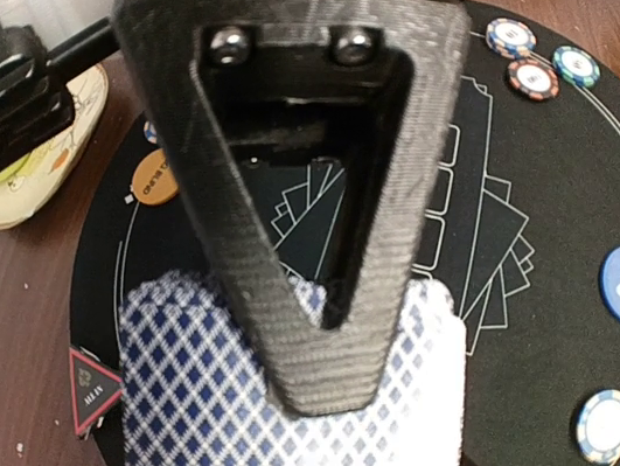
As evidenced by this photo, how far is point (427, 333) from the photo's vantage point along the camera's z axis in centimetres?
7.0

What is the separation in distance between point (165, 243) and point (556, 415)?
0.884 ft

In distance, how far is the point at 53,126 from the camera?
8.7 centimetres

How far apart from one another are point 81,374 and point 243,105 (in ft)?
0.772

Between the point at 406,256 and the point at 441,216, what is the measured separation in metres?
0.177

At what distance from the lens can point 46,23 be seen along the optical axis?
73 millimetres

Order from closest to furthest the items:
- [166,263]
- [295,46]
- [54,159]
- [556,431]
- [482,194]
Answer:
[295,46], [556,431], [482,194], [166,263], [54,159]

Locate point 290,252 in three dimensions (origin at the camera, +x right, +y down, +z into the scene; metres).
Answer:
(-0.012, 0.012, 0.239)

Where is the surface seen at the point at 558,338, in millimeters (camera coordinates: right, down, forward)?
(142, 58, 188)

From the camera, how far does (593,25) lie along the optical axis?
27.2cm

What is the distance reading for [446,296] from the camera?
7.4 cm

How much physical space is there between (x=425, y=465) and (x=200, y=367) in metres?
0.046

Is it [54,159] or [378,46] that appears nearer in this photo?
[378,46]

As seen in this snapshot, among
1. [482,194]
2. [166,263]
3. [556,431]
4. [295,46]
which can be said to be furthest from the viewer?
[166,263]

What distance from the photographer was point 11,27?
68mm

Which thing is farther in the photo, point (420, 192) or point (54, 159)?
point (54, 159)

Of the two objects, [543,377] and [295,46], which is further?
[543,377]

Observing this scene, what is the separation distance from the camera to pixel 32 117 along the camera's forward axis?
0.258ft

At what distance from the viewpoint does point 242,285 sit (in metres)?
0.061

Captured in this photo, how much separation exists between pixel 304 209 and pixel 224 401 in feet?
0.633

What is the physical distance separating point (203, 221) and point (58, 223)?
0.308 metres

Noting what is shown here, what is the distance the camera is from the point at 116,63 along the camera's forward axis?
1.192 feet

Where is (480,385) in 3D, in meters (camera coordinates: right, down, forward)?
(0.093, 0.082, 0.189)
